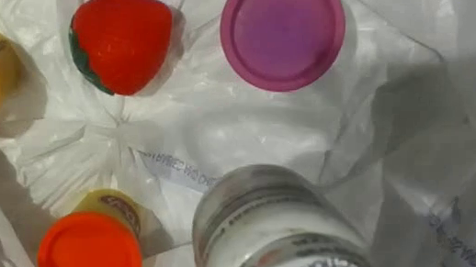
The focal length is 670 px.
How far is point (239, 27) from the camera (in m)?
0.281
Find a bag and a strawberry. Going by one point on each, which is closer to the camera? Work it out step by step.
Bag: at (397, 131), depth ≈ 33.2 cm
Strawberry: at (119, 27), depth ≈ 29.8 cm
Depths: 29.8 < 33.2
Closer to the camera: strawberry
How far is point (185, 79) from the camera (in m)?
0.336
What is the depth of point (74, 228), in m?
0.324
